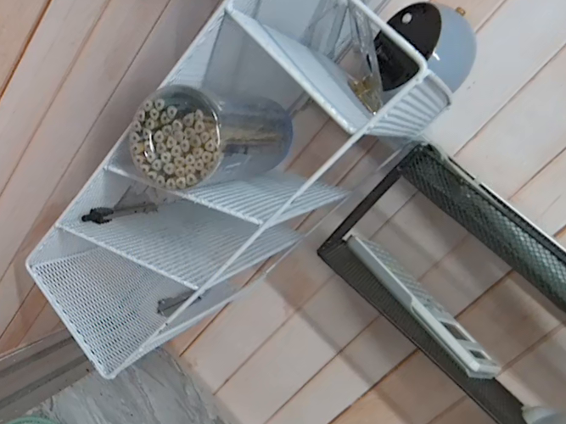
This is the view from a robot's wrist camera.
Range to the point at (338, 258) in centimetres? Tell me briefly. Looks like 62.2 cm.
Is it the point at (315, 29) or the point at (240, 154) that's farther from the camera? Tell me briefly. The point at (315, 29).
how far is it the point at (128, 395) to the point at (240, 154)
In centimetres, please. Answer in a sentence. My estimate is 34.2 cm.
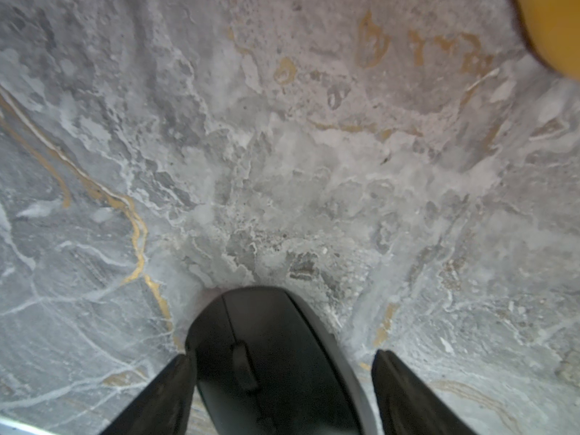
Range to the point at (120, 329) in centimetres? Tell me briefly. Looks like 10.2 cm.
Is it the point at (460, 117) or the point at (55, 27) that's farther from the camera? Tell me briefly. The point at (460, 117).
how far is it the point at (350, 223) to the point at (460, 117)
In centimetres, please. Answer in a sentence. My estimate is 6.0 cm.
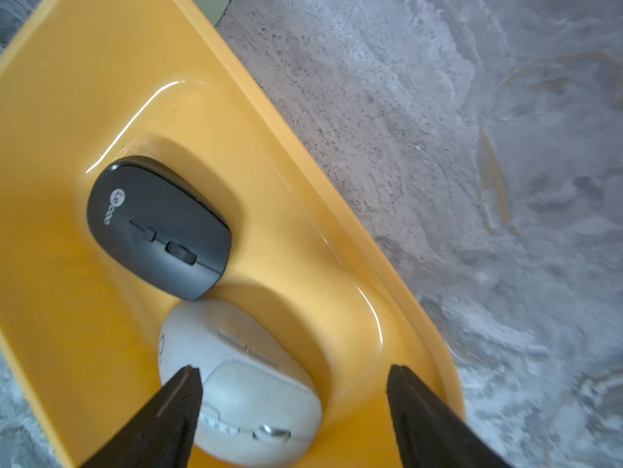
Range to the point at (164, 136) in centimetres? Tell me briefly. Looks like 16.5 cm.
how far is it the point at (94, 376) to the point at (606, 160)
In centimetres, please. Answer in a sentence. My estimate is 28.0 cm.
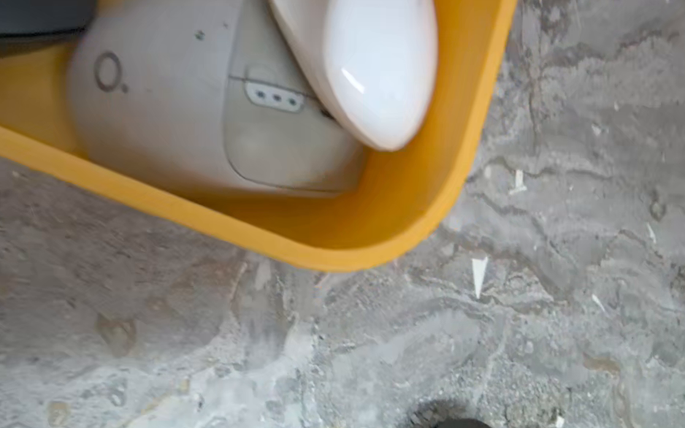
Range to the point at (470, 242) in centimetres? Tell me briefly. Looks like 24.5 cm.
how far is it the point at (326, 137) to the point at (493, 249)
In centimetres, please. Answer in a sentence. My estimate is 11.6 cm.
